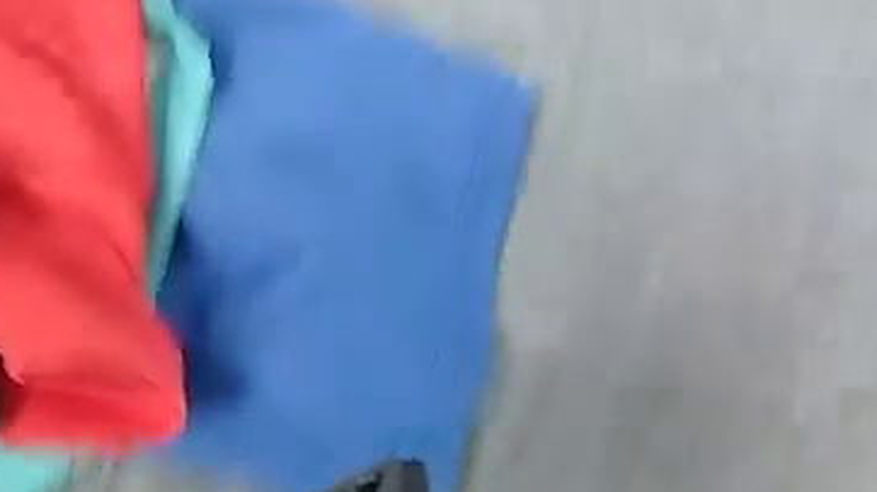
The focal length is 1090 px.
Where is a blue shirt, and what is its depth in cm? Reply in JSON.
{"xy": [333, 248], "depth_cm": 33.1}
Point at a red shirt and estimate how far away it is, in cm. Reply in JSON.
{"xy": [8, 47], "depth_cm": 27.6}
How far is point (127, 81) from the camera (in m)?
0.29
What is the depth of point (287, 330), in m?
0.32
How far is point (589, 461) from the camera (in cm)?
33.4
